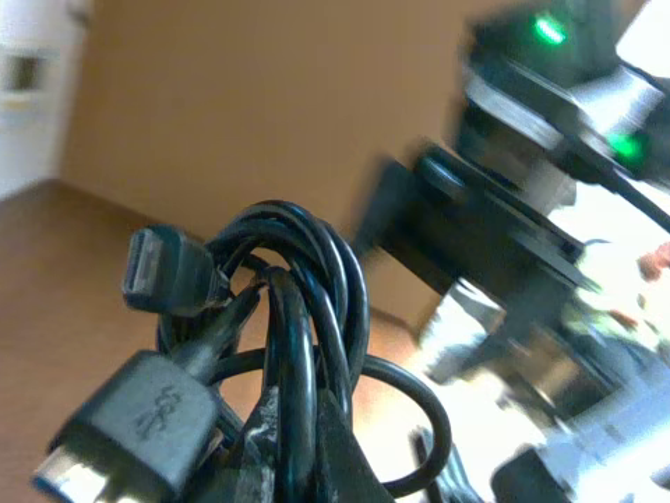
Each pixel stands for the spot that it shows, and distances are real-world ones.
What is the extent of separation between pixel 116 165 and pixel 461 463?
2.654 ft

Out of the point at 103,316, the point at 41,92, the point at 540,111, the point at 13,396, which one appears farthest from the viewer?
the point at 41,92

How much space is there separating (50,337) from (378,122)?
2.123 ft

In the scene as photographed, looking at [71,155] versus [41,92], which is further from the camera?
[71,155]

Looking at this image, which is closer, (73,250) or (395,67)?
(73,250)

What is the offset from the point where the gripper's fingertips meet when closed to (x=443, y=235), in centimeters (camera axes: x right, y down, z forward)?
(6.4, -4.2, 15.1)

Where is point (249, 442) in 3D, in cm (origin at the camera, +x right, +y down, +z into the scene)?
(-1.3, 2.9, 6.8)

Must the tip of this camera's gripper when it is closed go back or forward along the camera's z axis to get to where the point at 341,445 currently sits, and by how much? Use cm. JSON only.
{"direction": "back", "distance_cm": 2.6}

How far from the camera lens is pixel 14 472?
0.378m

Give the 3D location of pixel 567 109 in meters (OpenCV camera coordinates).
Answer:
(0.087, -0.053, 0.175)

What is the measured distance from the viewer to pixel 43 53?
68.3 cm

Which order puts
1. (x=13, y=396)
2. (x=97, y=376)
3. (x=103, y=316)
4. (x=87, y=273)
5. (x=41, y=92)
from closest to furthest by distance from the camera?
1. (x=13, y=396)
2. (x=97, y=376)
3. (x=103, y=316)
4. (x=87, y=273)
5. (x=41, y=92)

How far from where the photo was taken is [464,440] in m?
0.717

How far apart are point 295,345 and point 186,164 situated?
0.864 meters

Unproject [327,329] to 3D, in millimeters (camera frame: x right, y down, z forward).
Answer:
(-2, 19, 110)

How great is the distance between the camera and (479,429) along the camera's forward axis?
763 millimetres

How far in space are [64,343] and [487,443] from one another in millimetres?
642

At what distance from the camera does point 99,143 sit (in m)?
0.865

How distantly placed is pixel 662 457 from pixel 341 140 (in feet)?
2.191

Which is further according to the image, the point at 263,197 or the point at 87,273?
the point at 263,197

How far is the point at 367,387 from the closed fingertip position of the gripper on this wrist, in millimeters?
666

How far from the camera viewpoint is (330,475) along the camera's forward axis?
2.40 inches

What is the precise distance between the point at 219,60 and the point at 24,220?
0.434 meters

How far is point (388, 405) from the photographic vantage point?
0.716 meters

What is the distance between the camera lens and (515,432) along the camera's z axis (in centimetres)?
80.9

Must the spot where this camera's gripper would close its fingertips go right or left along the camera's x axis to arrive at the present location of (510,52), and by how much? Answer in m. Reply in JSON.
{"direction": "right", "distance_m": 0.097}

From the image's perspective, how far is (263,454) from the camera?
0.065 m
